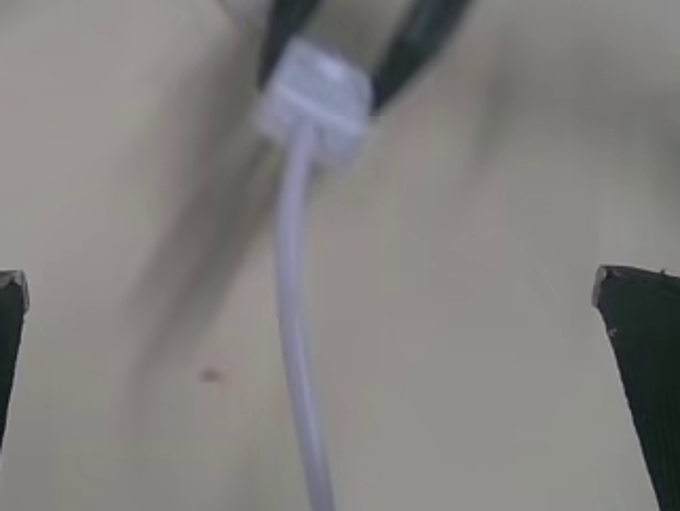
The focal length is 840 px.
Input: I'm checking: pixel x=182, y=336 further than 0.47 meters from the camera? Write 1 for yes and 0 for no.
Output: 0
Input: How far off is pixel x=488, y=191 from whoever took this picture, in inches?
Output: 13.5 inches.
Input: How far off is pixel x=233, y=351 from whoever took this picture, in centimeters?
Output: 24.5 centimeters.
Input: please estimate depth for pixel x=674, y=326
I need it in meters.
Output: 0.091 meters.
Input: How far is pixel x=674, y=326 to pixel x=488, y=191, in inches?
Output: 10.0 inches.
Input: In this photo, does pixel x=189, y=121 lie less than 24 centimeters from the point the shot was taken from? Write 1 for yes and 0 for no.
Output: 0
